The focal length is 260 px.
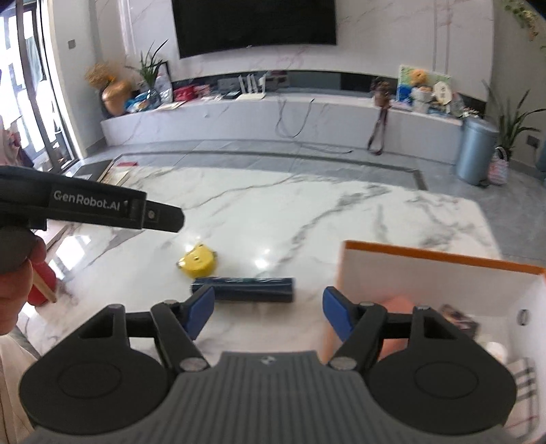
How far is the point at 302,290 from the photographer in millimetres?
338

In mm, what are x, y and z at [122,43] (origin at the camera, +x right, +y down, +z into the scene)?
(-1359, -1720, 1589)

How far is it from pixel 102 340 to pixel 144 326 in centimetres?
2.5

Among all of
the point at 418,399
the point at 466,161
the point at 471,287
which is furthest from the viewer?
the point at 466,161

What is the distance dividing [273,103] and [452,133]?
3.931 feet

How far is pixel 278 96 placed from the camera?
1567 millimetres

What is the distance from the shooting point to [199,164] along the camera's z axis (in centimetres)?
155.2

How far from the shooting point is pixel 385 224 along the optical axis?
0.423 meters

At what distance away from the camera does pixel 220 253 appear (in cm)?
40.2

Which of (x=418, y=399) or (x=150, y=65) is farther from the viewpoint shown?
(x=150, y=65)

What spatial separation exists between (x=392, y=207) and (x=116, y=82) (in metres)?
2.533

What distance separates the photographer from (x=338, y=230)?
420 mm

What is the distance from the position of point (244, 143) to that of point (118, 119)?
1.327 metres

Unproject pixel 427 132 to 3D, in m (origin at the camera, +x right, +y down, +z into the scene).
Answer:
(1.002, -0.620, 1.311)

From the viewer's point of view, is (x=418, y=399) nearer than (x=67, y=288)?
Yes

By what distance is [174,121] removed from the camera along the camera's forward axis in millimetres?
1800

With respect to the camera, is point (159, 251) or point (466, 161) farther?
point (466, 161)

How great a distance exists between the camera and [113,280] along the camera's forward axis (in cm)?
36.8

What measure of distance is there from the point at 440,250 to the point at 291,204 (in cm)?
28.6

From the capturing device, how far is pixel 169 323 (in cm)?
8.3

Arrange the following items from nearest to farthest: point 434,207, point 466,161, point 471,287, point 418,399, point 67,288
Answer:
point 418,399
point 471,287
point 67,288
point 434,207
point 466,161

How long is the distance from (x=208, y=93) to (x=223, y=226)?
1791 mm

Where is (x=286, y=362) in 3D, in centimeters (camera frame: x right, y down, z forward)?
(0.4, 3.5, 6.1)
